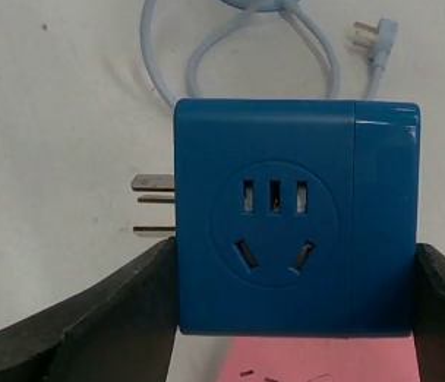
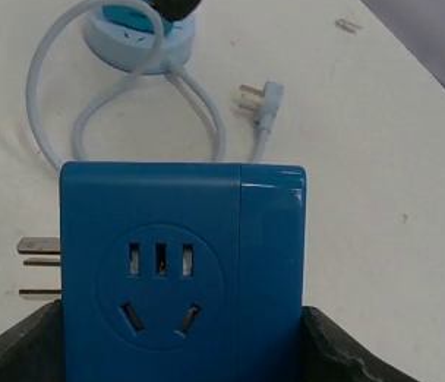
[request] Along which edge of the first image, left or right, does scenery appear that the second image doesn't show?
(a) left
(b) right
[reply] (a)
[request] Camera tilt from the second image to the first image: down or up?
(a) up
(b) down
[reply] (b)
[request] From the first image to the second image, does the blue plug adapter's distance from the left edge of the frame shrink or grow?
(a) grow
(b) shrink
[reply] (b)
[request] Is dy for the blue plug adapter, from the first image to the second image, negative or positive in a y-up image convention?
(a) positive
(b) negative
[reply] (b)
